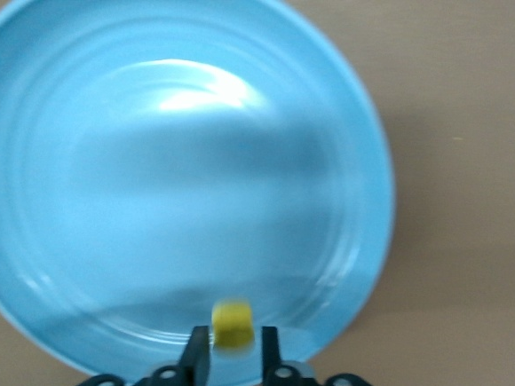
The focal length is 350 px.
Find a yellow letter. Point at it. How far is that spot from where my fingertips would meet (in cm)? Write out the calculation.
Where the fingertips would meet: at (234, 346), depth ~ 16.4 cm
Yellow letter: at (231, 322), depth ~ 14.9 cm
Forward = object depth - fingertip depth = 14.9 - 16.4 = -1.5 cm
Right of the fingertips ~ 0.0 cm
Down from the fingertips ~ -1.7 cm
Total distance = sqrt(forward**2 + right**2 + down**2) = sqrt((-1.5)**2 + 0.0**2 + (-1.7)**2) = 2.3 cm
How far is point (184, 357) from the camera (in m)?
0.132
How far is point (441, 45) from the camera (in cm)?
14.9
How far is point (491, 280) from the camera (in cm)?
18.5
